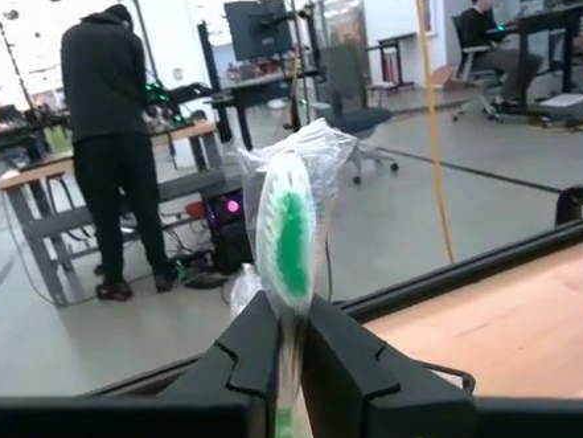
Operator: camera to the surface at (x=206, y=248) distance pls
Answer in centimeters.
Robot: 263
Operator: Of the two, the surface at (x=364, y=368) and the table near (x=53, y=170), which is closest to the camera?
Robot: surface at (x=364, y=368)
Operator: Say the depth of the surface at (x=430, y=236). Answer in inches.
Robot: 100
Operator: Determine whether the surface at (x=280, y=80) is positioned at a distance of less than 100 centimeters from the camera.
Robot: No.
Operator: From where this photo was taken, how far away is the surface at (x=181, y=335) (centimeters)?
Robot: 197
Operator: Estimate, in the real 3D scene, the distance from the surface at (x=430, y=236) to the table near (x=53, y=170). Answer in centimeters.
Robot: 215
